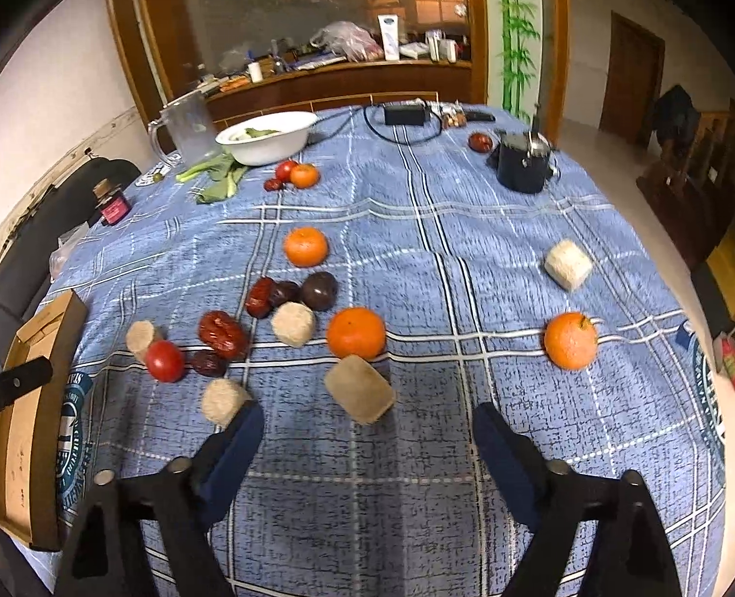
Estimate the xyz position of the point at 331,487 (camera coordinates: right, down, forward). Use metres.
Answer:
(-0.019, 0.095, 0.128)

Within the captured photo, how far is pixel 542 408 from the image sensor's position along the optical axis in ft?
0.46

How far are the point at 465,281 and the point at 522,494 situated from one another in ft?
0.49

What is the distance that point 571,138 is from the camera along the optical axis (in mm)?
2253

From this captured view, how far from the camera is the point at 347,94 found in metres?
0.77

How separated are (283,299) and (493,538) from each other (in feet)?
0.62

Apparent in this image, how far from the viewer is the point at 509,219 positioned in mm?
249

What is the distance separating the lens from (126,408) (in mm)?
163

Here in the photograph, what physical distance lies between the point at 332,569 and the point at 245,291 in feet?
0.67

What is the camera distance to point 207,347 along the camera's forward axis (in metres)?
0.19

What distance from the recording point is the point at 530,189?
271mm

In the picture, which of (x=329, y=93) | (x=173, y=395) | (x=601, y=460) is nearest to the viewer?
(x=601, y=460)

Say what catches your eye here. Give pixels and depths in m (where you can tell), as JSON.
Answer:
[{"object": "clear jug", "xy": [188, 129]}, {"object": "small red jar", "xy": [112, 206]}, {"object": "black pot", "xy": [521, 162], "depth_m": 0.250}, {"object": "white bowl", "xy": [268, 136], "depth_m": 0.323}]

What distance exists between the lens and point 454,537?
0.10 meters

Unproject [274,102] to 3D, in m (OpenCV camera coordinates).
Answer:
(-0.312, -0.675, 0.815)

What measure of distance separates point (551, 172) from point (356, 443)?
1.122 feet

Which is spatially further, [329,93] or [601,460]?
[329,93]
